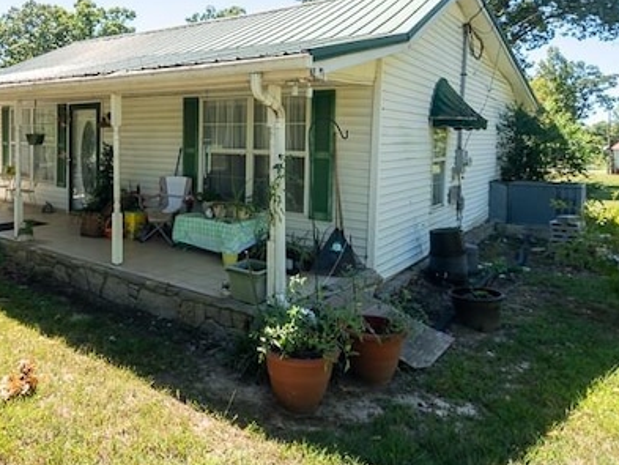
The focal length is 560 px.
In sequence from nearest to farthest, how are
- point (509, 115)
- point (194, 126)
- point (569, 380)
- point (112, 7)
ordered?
1. point (569, 380)
2. point (194, 126)
3. point (509, 115)
4. point (112, 7)

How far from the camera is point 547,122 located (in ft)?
40.2

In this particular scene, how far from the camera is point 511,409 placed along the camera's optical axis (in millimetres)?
4259

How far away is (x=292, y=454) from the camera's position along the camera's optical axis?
3.41 metres

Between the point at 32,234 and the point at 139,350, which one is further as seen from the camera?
the point at 32,234

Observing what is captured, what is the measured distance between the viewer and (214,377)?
446cm

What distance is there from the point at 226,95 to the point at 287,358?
4.50 metres

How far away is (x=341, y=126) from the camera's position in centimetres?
647

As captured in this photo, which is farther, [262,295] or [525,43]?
[525,43]

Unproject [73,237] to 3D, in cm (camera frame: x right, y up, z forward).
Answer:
(-349, -7, 792)

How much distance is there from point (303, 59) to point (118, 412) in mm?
2815

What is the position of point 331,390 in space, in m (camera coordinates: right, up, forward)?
(0.15, -1.21, 4.39)

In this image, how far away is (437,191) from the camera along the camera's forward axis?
8535 mm

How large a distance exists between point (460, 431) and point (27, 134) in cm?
980

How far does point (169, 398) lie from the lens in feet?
13.2

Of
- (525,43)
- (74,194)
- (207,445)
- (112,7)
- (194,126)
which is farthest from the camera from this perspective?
(112,7)

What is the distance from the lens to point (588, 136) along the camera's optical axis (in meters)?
12.7

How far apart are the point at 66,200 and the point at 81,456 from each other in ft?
25.7

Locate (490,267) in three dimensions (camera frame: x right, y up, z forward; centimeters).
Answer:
(227, -44, 757)

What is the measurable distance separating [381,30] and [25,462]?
5.13 m

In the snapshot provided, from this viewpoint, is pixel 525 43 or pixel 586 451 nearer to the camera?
pixel 586 451

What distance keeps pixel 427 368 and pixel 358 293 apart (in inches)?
32.7

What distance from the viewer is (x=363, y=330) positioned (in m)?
4.34
